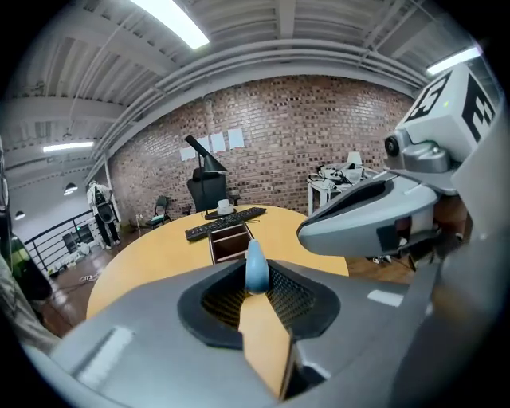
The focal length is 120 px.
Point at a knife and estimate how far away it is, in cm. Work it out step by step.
Location: (257, 269)
Edge pixels: (245, 266), (268, 266)
Size in pixels = 268 - 245 = 23 px
Real size ≈ 1.9 cm
Distance from the camera = focal length × real size / size in pixels = 120 × 1.9 / 23 = 9.9 cm
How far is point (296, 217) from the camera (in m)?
0.585
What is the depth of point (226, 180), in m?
1.906
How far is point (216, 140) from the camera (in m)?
1.732
